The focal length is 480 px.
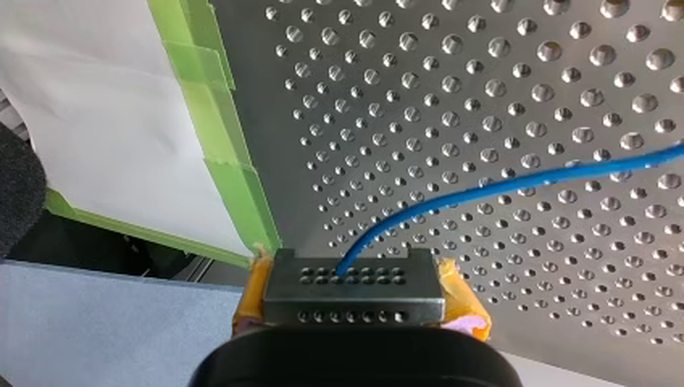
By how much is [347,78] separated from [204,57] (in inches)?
3.56

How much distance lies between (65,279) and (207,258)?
1.840 ft

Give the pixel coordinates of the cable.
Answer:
(450, 200)

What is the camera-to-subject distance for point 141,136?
0.376 meters

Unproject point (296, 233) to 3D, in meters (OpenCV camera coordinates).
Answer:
(-0.038, 0.020, 0.382)

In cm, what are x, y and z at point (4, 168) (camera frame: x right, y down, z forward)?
(-33.6, -3.8, 48.1)

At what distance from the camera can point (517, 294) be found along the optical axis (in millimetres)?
327

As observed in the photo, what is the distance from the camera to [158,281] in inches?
18.88

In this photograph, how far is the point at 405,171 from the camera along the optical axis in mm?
285

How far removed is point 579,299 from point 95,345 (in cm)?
51.8

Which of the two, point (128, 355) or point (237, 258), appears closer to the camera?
point (237, 258)

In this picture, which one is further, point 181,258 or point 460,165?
point 181,258

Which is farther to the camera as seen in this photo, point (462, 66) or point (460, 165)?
point (460, 165)

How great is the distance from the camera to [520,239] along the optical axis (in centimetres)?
29.1

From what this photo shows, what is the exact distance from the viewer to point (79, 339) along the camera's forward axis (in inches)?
22.30

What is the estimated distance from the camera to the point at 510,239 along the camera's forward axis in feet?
0.956

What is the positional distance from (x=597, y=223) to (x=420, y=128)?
106 millimetres

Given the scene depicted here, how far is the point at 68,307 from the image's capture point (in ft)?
1.748
